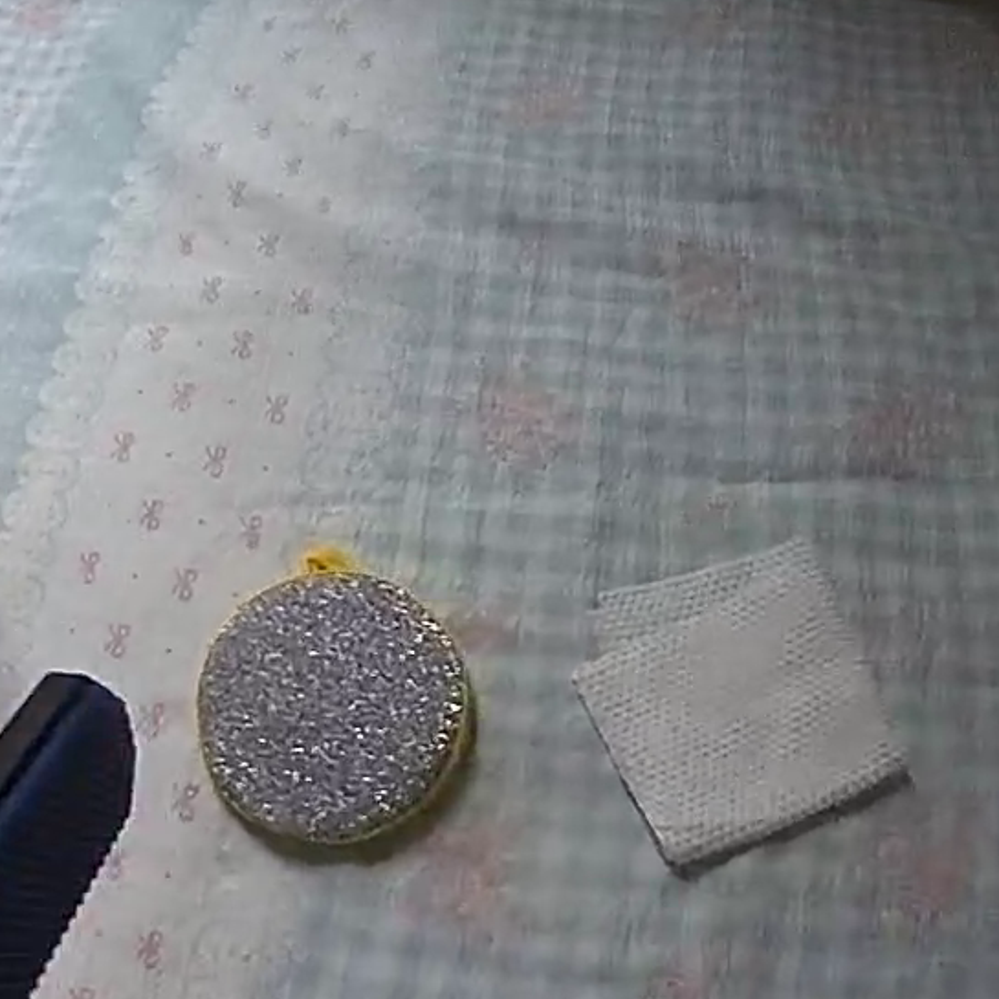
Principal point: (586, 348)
What is the position of the round glittery silver sponge expressed in the camera frame? Axes: x right, y down, z forward. Answer in inches.
=> (-3.7, 4.9, 15.6)
